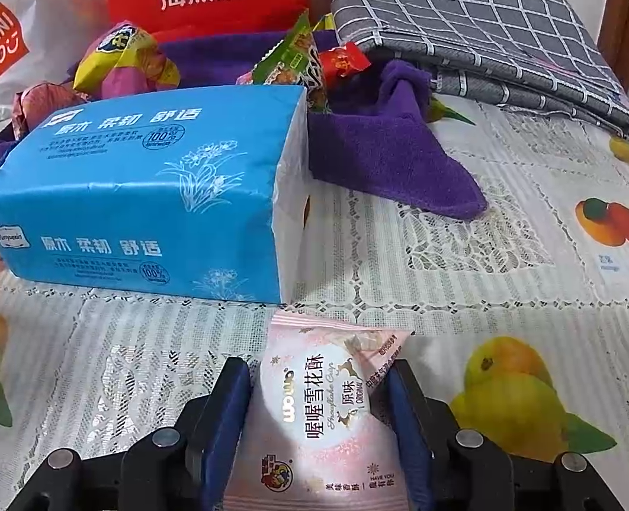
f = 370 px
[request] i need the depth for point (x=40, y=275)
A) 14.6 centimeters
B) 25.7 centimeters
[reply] A) 14.6 centimeters
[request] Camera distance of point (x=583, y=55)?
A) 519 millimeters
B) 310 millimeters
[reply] B) 310 millimeters
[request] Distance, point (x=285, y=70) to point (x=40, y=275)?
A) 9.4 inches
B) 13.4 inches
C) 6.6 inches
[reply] C) 6.6 inches
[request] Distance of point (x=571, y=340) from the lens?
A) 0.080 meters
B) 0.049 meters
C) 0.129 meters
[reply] C) 0.129 meters
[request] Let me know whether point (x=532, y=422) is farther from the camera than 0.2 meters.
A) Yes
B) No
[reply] B) No
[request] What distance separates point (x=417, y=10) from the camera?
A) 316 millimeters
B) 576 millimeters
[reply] A) 316 millimeters
